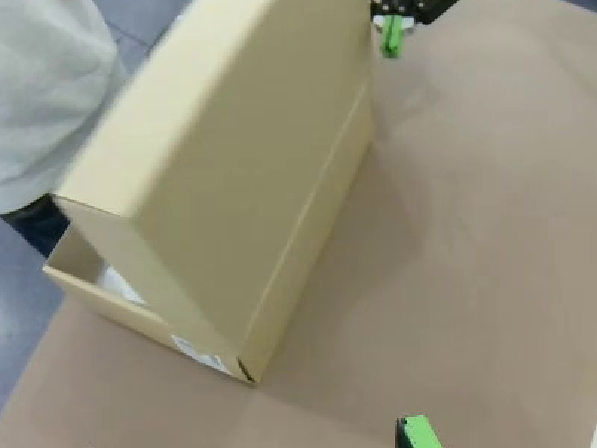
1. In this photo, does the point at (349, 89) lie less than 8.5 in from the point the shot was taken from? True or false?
false
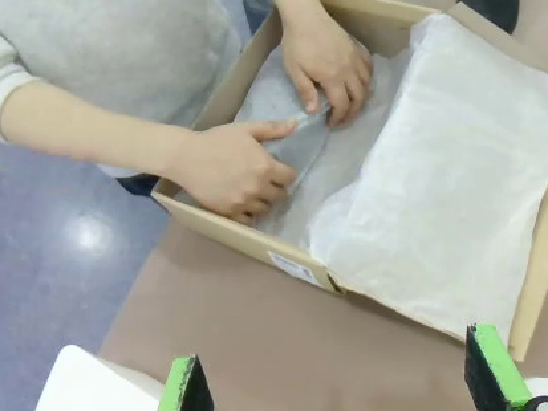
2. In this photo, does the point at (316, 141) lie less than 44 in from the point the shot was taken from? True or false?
true
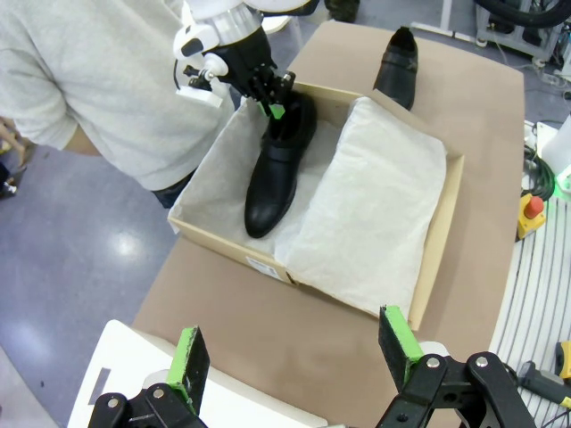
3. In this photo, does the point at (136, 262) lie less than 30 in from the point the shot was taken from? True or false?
false
